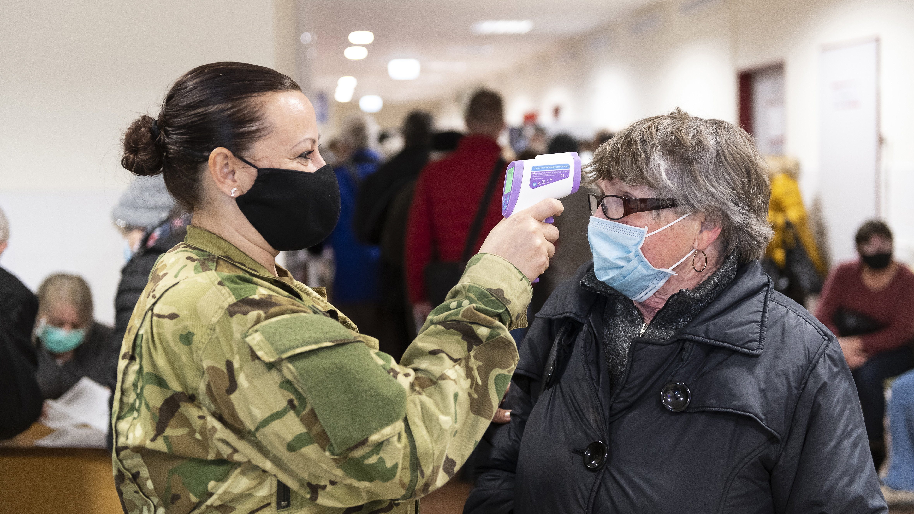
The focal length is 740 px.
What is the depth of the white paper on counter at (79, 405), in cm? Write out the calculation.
Opposite edges: (40, 417), (109, 417)
True size ≈ 27.3 cm
Size in pixels = 109 - 40 = 69 px
Distance = focal length × true size / size in pixels = 740 × 27.3 / 69 = 292.8 cm
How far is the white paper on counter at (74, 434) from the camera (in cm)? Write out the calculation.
Opposite edges: (35, 440), (105, 441)
True size ≈ 26.3 cm
Size in pixels = √((105 - 35)² + (441 - 440)²) = 70 px
Distance = focal length × true size / size in pixels = 740 × 26.3 / 70 = 278.0 cm
